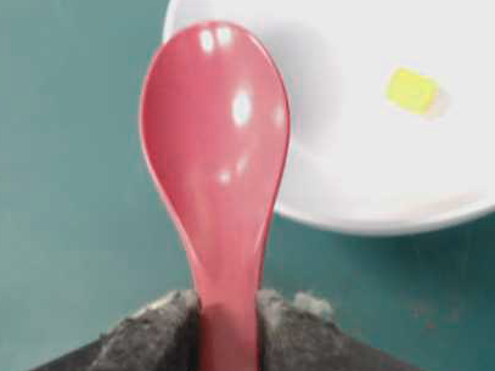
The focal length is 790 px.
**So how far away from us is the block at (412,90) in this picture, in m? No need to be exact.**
0.28 meters

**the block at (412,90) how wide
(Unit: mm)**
13 millimeters

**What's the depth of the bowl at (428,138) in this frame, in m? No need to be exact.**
0.29 meters

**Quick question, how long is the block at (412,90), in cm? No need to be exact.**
2 centimeters

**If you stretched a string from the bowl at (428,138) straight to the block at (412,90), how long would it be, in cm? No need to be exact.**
2 centimeters

